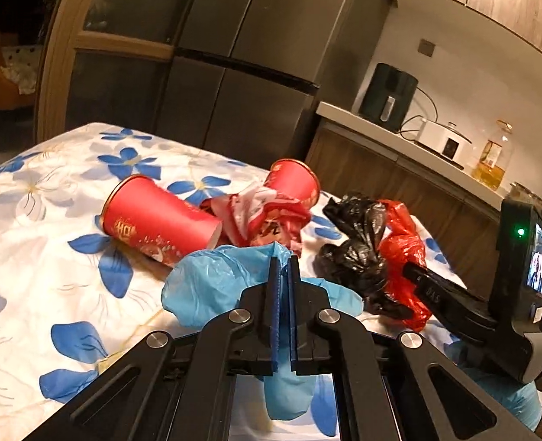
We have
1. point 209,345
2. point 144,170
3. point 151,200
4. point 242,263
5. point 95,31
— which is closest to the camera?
point 209,345

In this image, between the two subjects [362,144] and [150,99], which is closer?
[362,144]

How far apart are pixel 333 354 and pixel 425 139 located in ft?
3.83

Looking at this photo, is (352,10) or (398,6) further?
(398,6)

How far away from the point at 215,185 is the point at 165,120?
93.6 centimetres

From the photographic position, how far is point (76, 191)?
0.22 metres

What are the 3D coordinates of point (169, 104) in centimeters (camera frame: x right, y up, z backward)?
(-46.6, 51.7, -105.2)

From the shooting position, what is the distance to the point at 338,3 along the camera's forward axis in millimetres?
606

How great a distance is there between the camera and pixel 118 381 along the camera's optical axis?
53mm

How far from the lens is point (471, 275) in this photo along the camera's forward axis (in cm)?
78.9

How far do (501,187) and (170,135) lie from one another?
172.8cm

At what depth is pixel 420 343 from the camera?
2.51 inches

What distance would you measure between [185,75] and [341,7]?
0.69 metres

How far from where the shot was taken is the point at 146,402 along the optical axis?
4.7cm

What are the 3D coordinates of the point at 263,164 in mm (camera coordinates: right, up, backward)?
(-27, 197, -917)

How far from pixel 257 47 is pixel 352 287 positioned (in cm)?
86.8

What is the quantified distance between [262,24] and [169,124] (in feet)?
1.98

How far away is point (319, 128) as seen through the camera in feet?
2.99

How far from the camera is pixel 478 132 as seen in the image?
3.328 feet

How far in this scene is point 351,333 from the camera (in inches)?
2.82

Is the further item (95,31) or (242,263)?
(95,31)

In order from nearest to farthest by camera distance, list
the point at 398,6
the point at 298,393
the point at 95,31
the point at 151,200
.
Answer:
the point at 298,393, the point at 151,200, the point at 95,31, the point at 398,6

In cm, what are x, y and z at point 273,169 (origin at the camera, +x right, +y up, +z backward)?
(0.3, 6.5, -33.4)
